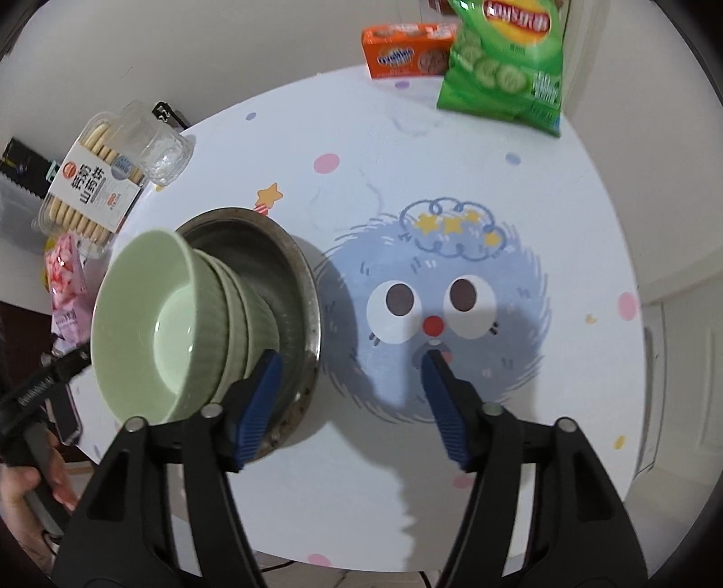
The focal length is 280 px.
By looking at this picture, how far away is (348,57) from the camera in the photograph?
68.7 centimetres

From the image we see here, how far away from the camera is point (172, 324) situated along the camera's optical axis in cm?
16.7

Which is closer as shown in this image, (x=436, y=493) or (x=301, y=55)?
(x=436, y=493)

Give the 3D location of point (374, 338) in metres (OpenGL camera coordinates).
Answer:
(0.017, -0.037, -0.191)

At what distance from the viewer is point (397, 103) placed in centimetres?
24.0

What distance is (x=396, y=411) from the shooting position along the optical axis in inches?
6.89

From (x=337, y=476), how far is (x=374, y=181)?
0.237 m

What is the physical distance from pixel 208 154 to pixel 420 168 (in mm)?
264

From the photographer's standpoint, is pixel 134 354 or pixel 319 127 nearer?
pixel 134 354

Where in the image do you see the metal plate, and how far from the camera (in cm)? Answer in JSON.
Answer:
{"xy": [302, 290], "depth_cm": 15.4}

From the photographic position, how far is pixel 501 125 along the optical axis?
206mm

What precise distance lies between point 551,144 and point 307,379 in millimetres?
288

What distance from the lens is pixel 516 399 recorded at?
0.155m

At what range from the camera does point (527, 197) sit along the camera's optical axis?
18.6 centimetres

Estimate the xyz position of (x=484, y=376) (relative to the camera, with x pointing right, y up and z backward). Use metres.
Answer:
(0.091, -0.062, -0.166)

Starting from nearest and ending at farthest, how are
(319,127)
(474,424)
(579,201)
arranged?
(474,424), (579,201), (319,127)

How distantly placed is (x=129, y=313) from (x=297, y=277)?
13.3cm

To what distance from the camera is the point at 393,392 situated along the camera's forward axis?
0.179 metres
